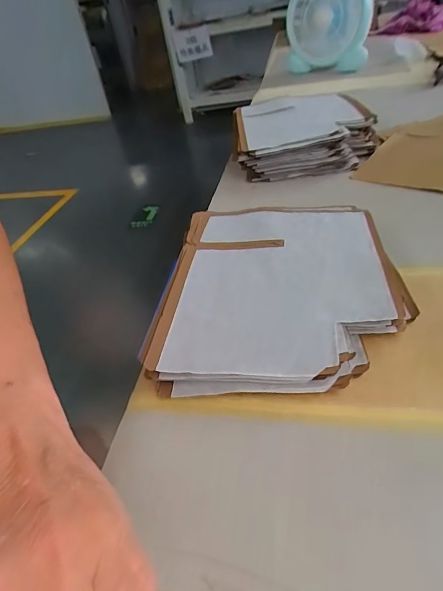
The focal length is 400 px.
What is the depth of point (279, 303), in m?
0.36
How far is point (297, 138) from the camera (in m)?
0.63
